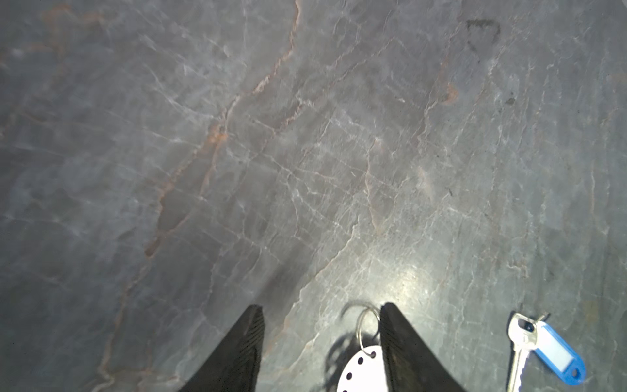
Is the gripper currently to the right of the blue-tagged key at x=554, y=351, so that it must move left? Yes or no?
No

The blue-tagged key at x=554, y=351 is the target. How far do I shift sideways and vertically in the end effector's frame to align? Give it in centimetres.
17.9 to the right / 8.6 down

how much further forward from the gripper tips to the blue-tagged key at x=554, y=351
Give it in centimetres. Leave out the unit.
3.4

